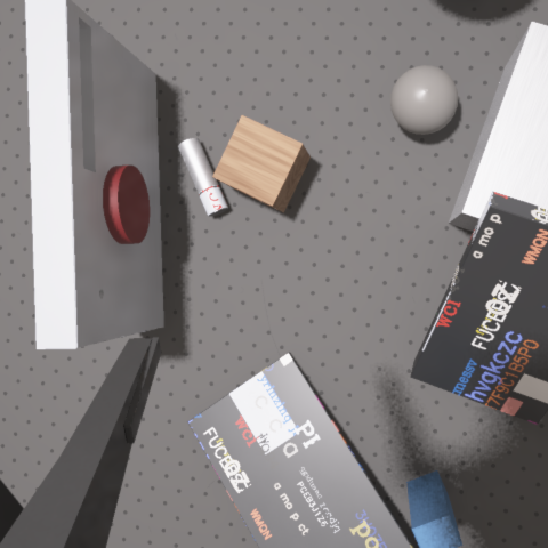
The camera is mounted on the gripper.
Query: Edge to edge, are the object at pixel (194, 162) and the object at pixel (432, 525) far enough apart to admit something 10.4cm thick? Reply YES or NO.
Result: YES.
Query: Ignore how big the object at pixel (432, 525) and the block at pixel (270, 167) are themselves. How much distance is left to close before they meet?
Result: Approximately 18.9cm.
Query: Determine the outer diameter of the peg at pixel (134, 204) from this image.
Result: Approximately 4.4cm.
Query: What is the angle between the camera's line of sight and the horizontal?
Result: Approximately 80°.
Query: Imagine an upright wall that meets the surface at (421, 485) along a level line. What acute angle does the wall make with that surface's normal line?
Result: Approximately 90°.
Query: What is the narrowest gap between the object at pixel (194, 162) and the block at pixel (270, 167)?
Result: Approximately 0.5cm.
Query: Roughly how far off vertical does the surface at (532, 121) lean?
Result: Approximately 90°.
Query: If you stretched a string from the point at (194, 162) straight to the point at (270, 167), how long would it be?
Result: Approximately 6.0cm.
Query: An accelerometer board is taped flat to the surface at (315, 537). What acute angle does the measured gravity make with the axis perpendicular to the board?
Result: Approximately 9°.
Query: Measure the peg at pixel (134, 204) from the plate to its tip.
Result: Approximately 0.8cm.
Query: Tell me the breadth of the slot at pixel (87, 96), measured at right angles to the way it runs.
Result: Approximately 1.3cm.
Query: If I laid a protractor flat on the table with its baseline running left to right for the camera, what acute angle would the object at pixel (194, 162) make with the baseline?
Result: Approximately 66°.
